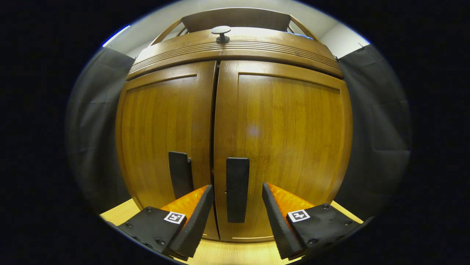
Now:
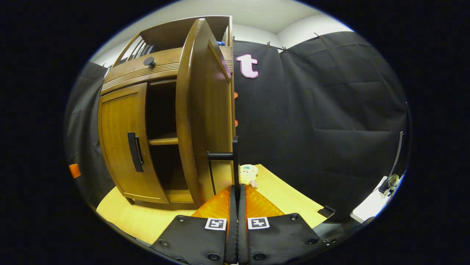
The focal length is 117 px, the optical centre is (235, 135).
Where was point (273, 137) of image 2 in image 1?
hidden
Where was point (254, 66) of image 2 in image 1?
hidden
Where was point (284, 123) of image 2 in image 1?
hidden
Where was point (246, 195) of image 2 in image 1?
on the gripper
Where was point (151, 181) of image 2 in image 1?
hidden
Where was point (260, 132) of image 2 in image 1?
hidden
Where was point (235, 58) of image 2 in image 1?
hidden
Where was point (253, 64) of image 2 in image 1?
hidden
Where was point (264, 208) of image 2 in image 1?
on the gripper
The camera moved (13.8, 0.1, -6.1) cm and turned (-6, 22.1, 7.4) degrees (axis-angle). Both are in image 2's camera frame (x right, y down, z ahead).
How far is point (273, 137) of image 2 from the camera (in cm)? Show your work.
In image 1: hidden, so can't triangulate
Estimated depth ≈ 102.8 cm
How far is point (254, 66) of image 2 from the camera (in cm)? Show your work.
In image 1: hidden, so can't triangulate
Estimated depth ≈ 87.9 cm
